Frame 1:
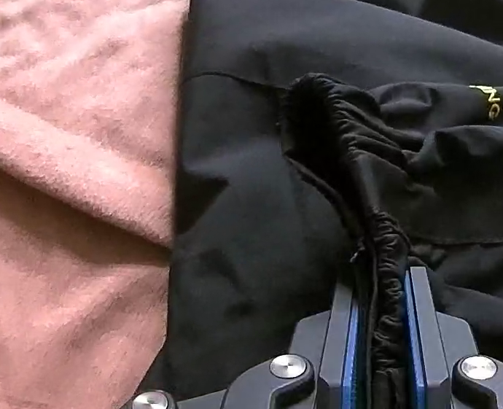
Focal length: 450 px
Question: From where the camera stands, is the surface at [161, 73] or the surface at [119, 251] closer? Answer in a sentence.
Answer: Between the surface at [161, 73] and the surface at [119, 251], the one more in the foreground is the surface at [119, 251].

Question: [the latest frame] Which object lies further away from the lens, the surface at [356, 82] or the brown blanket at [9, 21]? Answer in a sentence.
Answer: Given the surface at [356, 82] and the brown blanket at [9, 21], the farther one from the lens is the brown blanket at [9, 21].

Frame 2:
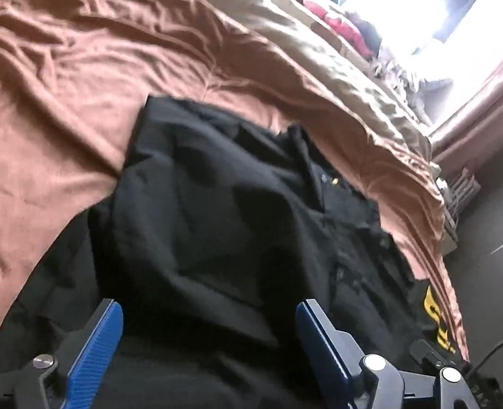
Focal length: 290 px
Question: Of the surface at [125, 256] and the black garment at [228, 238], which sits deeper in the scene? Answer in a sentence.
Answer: In this photo, of the surface at [125, 256] and the black garment at [228, 238], the more distant one is the black garment at [228, 238].

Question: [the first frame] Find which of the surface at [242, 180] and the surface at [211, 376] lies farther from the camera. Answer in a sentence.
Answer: Of the two, the surface at [242, 180] and the surface at [211, 376], the farther is the surface at [242, 180].

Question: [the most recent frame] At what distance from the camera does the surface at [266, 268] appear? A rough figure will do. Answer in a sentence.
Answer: The camera is separated from the surface at [266, 268] by 9 inches.

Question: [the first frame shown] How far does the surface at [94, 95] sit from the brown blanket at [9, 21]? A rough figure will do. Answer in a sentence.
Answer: Measured point to point, the brown blanket at [9, 21] and the surface at [94, 95] are 3 inches apart.

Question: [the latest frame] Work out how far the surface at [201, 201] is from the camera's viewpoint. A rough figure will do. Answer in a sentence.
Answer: The range from the camera to the surface at [201, 201] is 10 inches.

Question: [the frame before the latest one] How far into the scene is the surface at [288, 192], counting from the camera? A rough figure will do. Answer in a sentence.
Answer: By my estimate, the surface at [288, 192] is 6 inches from the camera.

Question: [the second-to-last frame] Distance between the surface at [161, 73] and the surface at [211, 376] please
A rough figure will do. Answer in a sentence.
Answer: The real-world distance between the surface at [161, 73] and the surface at [211, 376] is approximately 5 inches.

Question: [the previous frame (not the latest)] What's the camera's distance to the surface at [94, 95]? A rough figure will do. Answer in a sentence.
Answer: The range from the camera to the surface at [94, 95] is 8 inches.

